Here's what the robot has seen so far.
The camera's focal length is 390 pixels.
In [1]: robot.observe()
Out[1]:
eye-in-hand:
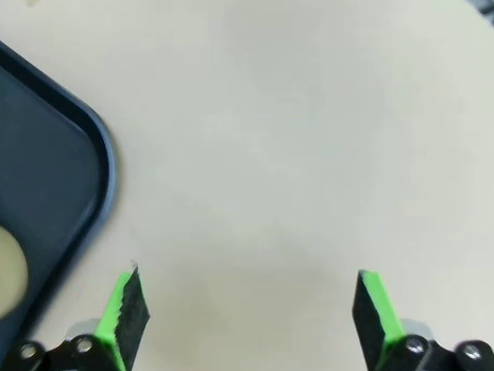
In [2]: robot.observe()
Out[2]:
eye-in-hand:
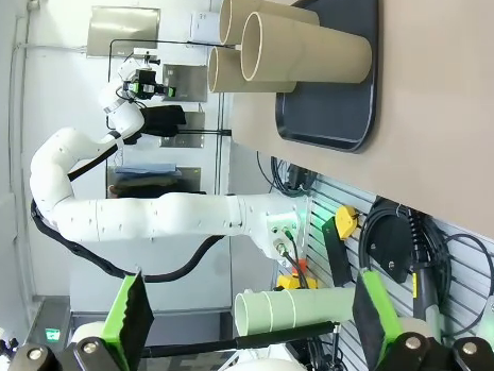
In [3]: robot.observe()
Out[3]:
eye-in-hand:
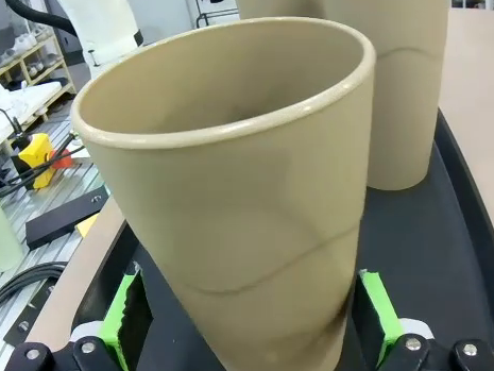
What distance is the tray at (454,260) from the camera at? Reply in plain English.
Measured from the camera, the tray at (454,260) is 21 cm away.
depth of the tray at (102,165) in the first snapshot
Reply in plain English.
Relative to the camera, the tray at (102,165) in the first snapshot sits at a depth of 24 cm.
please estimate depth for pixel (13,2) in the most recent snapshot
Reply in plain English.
The camera sees pixel (13,2) in the most recent snapshot at a depth of 55 cm.
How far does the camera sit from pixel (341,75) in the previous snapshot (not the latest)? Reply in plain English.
Along the camera's viewing axis, pixel (341,75) in the previous snapshot (not the latest) is 47 cm out.
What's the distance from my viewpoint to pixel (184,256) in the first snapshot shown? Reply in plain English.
The z-distance from the camera to pixel (184,256) in the first snapshot shown is 25 cm.
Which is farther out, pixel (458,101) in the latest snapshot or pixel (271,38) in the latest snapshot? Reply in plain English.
Of pixel (458,101) in the latest snapshot and pixel (271,38) in the latest snapshot, the one with the larger depth is pixel (458,101) in the latest snapshot.
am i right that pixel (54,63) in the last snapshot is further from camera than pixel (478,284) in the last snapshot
Yes.
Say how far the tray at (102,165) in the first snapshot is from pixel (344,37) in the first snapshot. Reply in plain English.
The estimated distance from pixel (344,37) in the first snapshot to the tray at (102,165) in the first snapshot is 20 cm.
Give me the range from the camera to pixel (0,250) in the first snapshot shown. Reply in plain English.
Seen from the camera, pixel (0,250) in the first snapshot shown lies at a depth of 20 cm.
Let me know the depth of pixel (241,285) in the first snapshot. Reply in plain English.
The depth of pixel (241,285) in the first snapshot is 25 cm.
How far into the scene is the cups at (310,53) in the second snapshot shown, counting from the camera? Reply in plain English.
The depth of the cups at (310,53) in the second snapshot shown is 44 cm.
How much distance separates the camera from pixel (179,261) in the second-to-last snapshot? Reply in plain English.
The photo places pixel (179,261) in the second-to-last snapshot at a depth of 438 cm.
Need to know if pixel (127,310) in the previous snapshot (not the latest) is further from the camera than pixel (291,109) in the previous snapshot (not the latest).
No.
